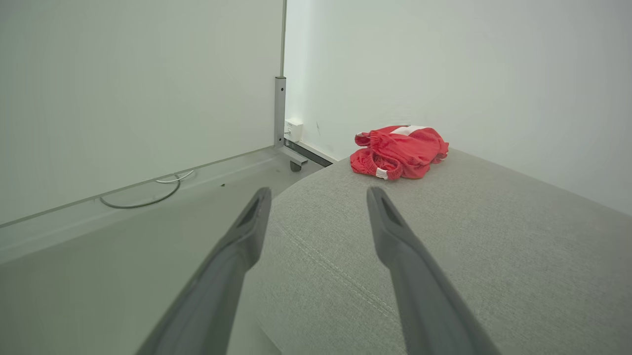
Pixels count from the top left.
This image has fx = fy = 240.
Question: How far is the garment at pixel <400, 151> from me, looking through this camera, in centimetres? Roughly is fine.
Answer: Around 39 centimetres

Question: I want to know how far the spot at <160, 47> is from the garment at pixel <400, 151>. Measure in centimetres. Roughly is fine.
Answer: Around 69 centimetres

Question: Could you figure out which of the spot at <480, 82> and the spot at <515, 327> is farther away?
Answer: The spot at <480, 82>

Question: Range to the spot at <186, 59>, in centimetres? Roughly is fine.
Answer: Around 68 centimetres

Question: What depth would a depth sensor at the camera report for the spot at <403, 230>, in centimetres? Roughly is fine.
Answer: Around 8 centimetres

